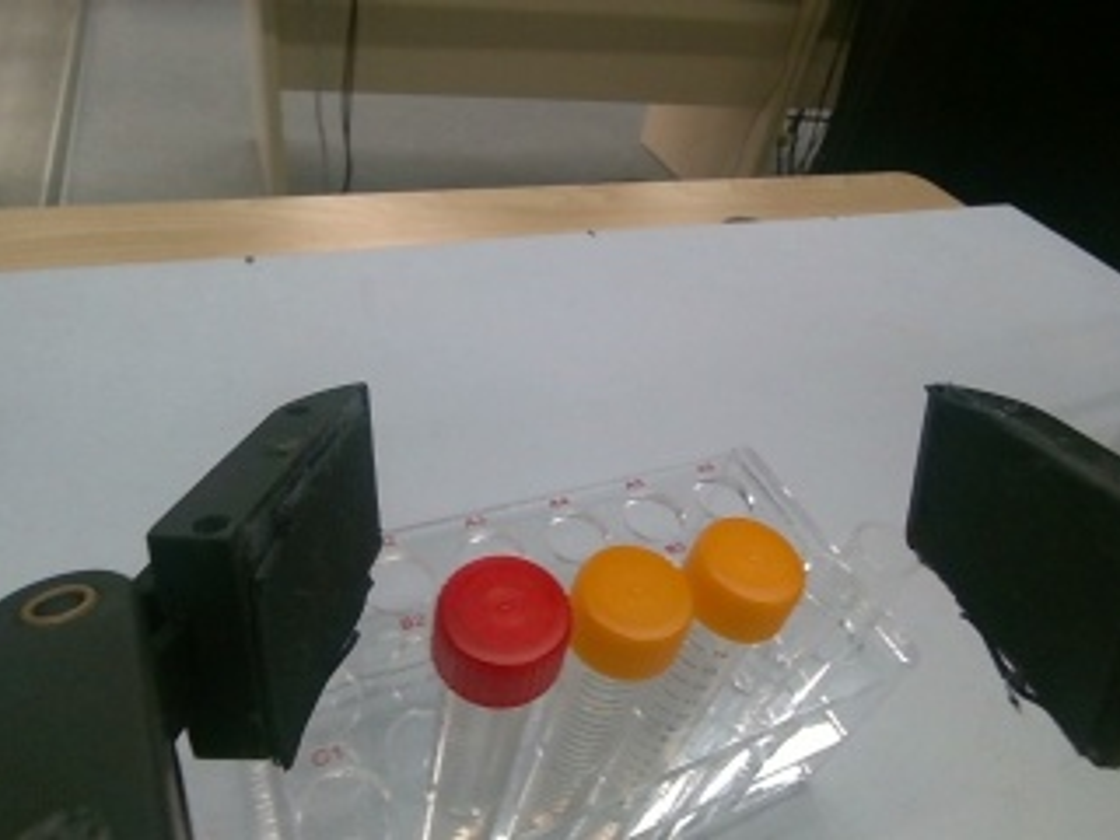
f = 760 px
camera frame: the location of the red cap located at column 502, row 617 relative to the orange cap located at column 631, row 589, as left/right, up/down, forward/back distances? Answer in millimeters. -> 20 millimeters to the left / 1 millimeter down / 15 millimeters back.
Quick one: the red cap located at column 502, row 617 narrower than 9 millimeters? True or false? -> False.
